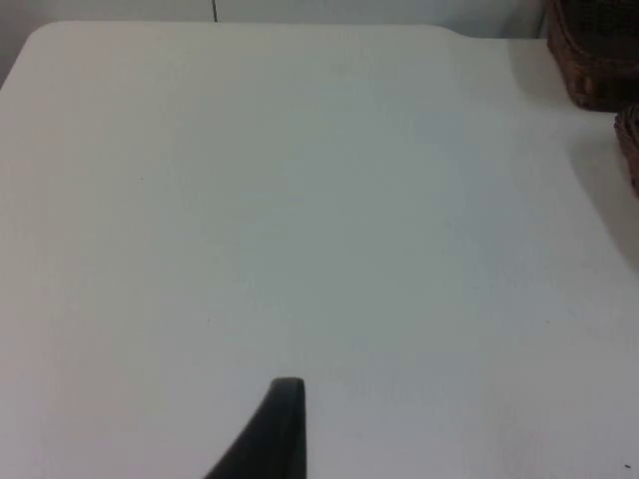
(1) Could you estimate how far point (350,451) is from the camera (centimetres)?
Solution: 40.1 cm
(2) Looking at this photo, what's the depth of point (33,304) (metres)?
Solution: 0.469 m
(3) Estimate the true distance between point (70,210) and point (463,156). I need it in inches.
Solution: 14.4 in
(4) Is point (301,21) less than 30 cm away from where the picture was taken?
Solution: No
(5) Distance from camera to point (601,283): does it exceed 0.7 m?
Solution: No
